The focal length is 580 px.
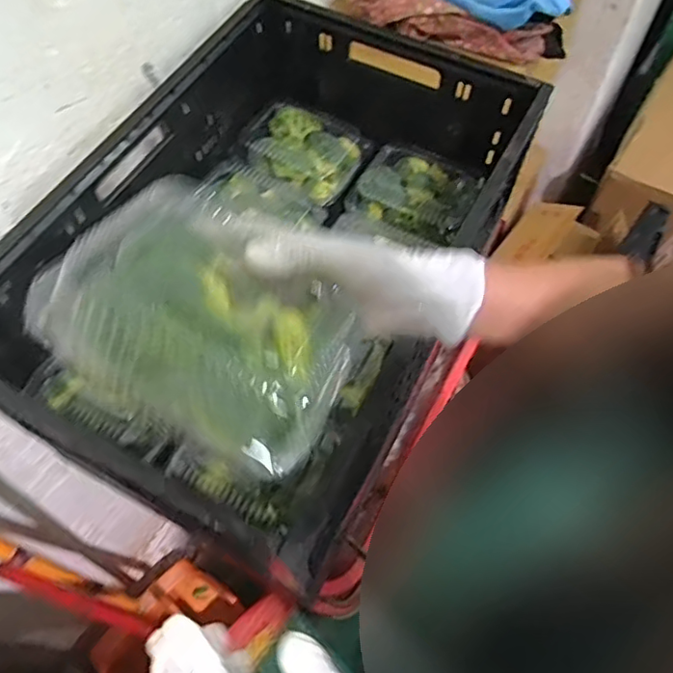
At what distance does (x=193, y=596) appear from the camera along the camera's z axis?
126.0 centimetres

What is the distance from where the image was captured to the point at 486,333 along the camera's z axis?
0.413 m

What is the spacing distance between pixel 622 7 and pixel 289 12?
661 mm

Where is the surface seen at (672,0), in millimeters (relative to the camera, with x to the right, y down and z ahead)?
(797, -797, 1375)

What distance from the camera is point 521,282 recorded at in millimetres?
402

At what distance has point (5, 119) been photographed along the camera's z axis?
1.823ft

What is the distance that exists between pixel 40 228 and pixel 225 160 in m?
0.304

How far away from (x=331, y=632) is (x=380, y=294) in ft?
3.587

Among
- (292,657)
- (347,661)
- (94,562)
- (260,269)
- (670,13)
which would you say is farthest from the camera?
(670,13)

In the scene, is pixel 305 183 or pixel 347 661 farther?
pixel 347 661

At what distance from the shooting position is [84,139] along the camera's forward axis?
2.115 feet

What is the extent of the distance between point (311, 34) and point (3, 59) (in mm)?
382

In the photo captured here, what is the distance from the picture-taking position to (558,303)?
0.396 m

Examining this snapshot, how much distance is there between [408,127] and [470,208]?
14.7 cm

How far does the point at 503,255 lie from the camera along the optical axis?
1.133 m

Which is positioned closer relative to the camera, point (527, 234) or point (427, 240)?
point (427, 240)

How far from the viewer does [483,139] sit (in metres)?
0.758

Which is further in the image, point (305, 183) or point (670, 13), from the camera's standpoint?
point (670, 13)

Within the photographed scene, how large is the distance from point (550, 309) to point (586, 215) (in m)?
0.940

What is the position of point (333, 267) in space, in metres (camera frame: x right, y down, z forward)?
(-0.002, -0.043, 0.361)

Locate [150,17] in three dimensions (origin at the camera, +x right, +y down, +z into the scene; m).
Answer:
(-0.209, -0.358, 0.651)

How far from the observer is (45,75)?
1.886 feet

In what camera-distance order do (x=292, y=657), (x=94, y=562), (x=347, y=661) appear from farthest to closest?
(x=347, y=661) → (x=94, y=562) → (x=292, y=657)
